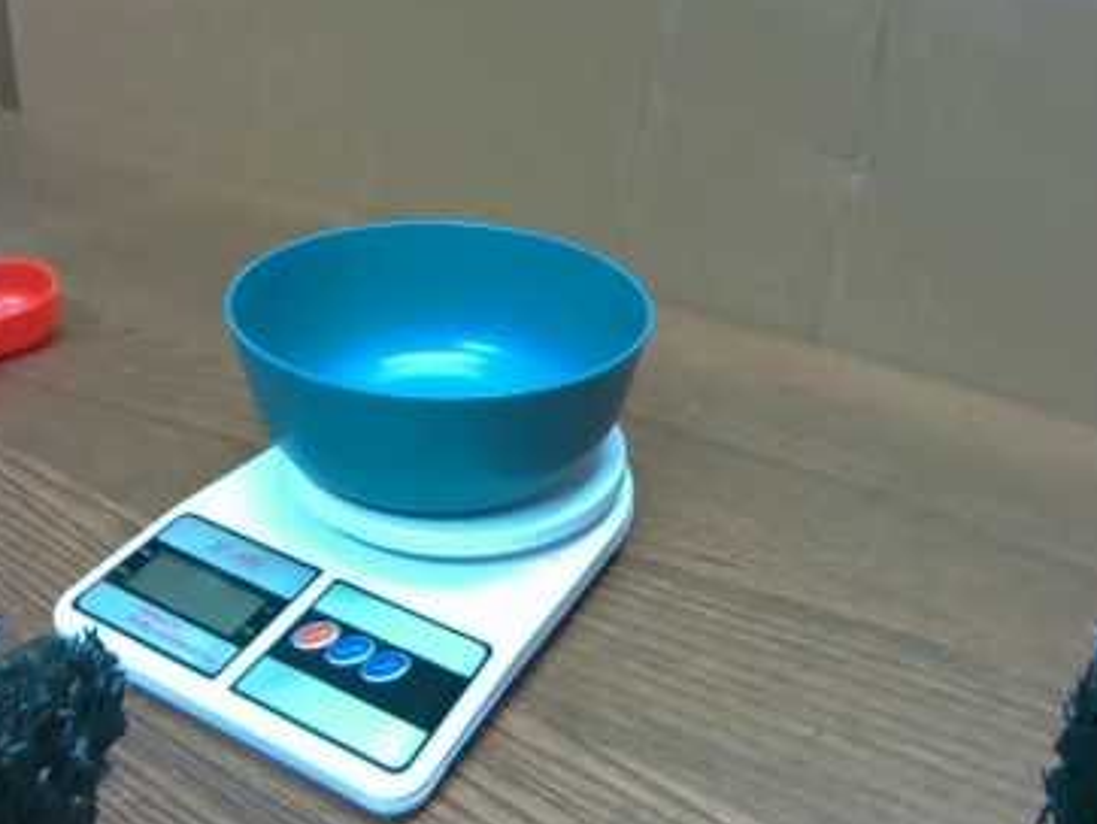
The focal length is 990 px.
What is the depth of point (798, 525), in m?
0.455
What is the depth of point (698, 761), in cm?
32.5
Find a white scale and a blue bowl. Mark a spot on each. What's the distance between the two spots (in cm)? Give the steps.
White scale: pixel (337, 625), depth ≈ 33.7 cm
Blue bowl: pixel (443, 337), depth ≈ 47.2 cm
Gap in the image plane ≈ 9.9 cm
Depth gap = 47.2 - 33.7 = 13.5 cm
Distance = √(gap in the image plane² + depth gap²) = √(9.9² + 13.5²) = 16.7 cm
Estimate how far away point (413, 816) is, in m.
0.295
